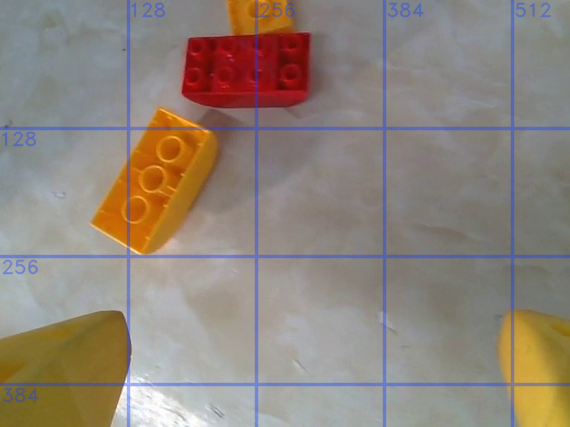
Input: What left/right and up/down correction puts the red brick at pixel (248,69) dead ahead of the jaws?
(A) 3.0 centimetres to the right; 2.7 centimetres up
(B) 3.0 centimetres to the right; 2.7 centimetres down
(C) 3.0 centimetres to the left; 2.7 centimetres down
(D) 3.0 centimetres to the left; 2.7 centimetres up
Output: D
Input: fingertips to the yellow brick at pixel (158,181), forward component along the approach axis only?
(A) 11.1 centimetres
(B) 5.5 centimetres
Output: A
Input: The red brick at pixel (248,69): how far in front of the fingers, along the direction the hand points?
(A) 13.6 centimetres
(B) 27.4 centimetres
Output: A
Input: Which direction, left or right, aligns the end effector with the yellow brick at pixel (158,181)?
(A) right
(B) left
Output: B
